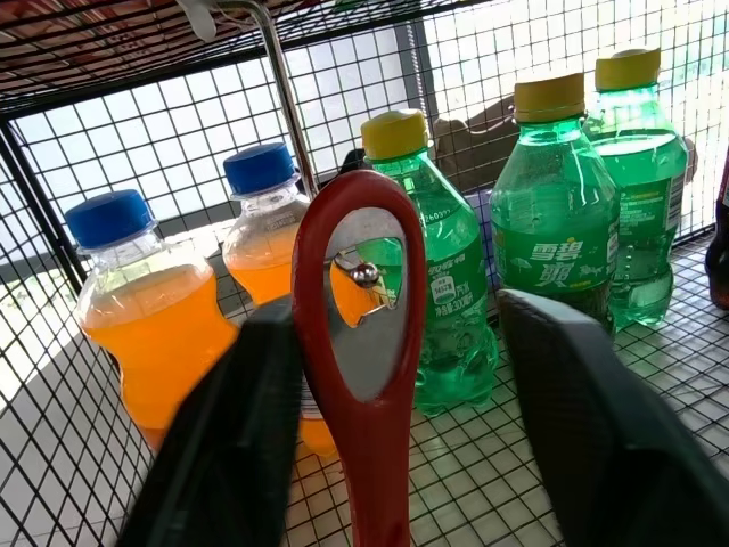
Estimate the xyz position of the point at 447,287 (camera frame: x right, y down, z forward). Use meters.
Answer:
(0.039, 0.007, 0.216)

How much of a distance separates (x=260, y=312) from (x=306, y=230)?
1.9cm

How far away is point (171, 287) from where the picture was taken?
185mm

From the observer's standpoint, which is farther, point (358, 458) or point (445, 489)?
point (445, 489)

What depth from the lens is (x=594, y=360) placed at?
0.068 metres

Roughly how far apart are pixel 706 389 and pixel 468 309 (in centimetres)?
12.8

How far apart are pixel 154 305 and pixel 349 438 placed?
0.126m

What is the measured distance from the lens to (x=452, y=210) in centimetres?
20.8

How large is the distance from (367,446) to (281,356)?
0.104 ft

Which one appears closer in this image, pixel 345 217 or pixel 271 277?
pixel 345 217

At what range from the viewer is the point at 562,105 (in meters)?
0.201

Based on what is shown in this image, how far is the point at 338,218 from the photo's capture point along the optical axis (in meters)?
0.085

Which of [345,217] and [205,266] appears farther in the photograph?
[205,266]

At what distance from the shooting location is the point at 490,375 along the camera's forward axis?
25.1 cm

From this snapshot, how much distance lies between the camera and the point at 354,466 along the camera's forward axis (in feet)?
0.309

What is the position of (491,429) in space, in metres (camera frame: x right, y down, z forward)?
(0.066, 0.081, 0.231)

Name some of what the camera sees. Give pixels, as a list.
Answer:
- red bottle opener (359, 377)

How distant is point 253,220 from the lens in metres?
0.196
